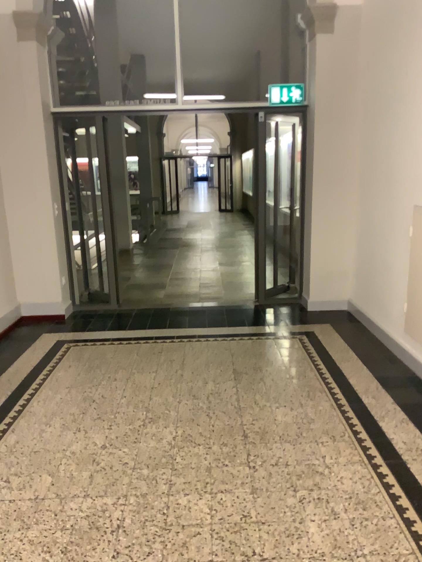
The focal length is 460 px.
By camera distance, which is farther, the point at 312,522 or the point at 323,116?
the point at 323,116

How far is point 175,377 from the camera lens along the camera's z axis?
348 centimetres

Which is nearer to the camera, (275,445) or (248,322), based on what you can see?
(275,445)

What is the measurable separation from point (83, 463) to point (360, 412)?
5.52ft

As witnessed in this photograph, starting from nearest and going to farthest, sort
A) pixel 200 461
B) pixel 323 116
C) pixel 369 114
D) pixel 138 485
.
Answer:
pixel 138 485 < pixel 200 461 < pixel 369 114 < pixel 323 116

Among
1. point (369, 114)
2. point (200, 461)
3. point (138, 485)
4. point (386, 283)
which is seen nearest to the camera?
point (138, 485)

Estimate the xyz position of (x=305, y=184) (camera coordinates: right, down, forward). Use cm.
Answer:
(100, -95, 484)

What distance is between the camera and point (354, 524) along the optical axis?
6.52ft

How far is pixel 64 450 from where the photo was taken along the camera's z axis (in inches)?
102

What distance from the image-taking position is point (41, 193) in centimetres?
477

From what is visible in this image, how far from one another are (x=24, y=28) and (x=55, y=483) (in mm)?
4124

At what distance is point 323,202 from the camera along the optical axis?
189 inches

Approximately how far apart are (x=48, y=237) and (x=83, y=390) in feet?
6.99

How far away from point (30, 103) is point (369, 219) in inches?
138

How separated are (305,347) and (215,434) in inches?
62.0

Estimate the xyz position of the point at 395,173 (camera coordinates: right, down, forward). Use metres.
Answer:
(1.47, -0.80, 3.67)

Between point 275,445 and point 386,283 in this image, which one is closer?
point 275,445

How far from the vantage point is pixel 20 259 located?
4.88 meters

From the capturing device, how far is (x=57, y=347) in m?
4.15

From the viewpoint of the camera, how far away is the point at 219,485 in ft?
7.43

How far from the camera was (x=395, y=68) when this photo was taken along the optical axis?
143 inches

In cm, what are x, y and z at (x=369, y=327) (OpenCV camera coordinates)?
(152, 50, 442)

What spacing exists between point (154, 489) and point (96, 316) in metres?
2.81
